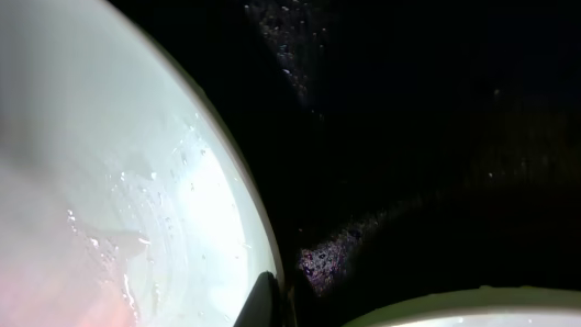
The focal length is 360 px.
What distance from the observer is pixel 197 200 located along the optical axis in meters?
0.107

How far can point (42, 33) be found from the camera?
9.7cm

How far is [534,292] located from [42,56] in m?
0.153

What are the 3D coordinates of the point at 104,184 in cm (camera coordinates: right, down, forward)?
(-6.0, 0.7, 11.2)

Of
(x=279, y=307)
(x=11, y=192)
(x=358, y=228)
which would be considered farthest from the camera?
(x=11, y=192)

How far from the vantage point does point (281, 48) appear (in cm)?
8.6

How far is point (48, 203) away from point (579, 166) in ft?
0.512

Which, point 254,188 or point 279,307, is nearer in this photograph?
point 279,307

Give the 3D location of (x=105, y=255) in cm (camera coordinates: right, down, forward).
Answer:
(-6.6, 3.3, 12.4)

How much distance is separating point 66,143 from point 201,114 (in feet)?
0.161

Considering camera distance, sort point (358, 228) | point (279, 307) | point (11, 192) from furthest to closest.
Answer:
point (11, 192) → point (358, 228) → point (279, 307)

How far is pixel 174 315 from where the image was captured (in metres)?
0.128

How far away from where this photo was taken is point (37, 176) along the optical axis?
0.117 meters

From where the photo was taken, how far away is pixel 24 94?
106 mm

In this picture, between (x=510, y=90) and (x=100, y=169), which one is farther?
(x=100, y=169)

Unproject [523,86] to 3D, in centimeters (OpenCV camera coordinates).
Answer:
(5.1, -1.7, 8.0)

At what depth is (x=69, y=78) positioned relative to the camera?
101 mm

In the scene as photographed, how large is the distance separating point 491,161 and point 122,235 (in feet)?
0.371

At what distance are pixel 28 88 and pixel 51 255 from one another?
6.4 cm

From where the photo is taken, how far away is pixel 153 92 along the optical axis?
9.7 centimetres

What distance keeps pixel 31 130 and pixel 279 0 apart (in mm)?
90

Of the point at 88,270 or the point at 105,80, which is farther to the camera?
the point at 88,270

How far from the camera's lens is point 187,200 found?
0.108 metres
